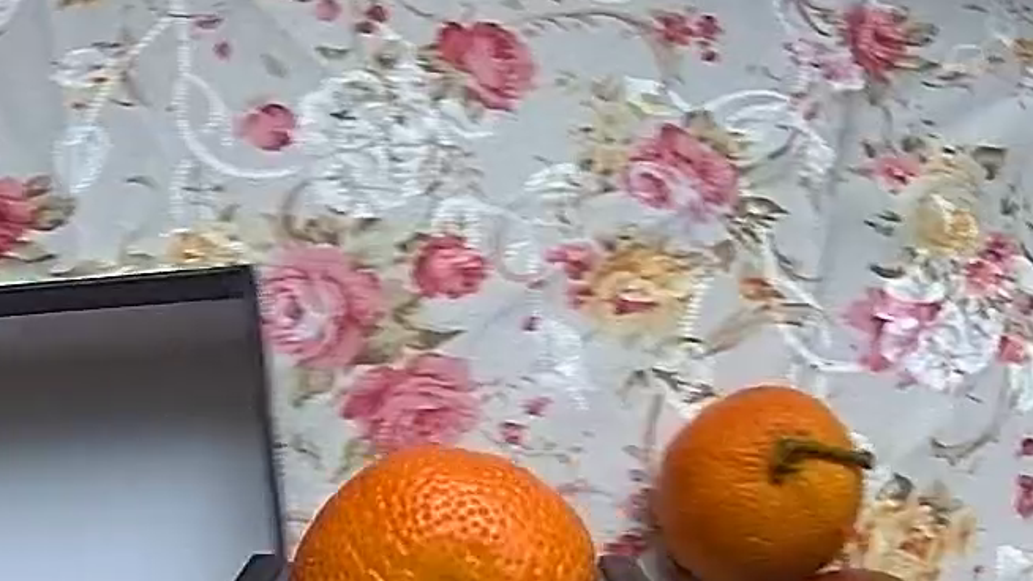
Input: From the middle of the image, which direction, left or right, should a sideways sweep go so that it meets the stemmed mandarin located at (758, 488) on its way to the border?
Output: Right.
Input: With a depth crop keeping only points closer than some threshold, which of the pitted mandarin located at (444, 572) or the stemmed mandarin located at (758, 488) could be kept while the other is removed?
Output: The pitted mandarin.
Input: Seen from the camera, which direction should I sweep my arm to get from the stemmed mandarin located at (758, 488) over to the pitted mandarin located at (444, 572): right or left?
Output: Left.
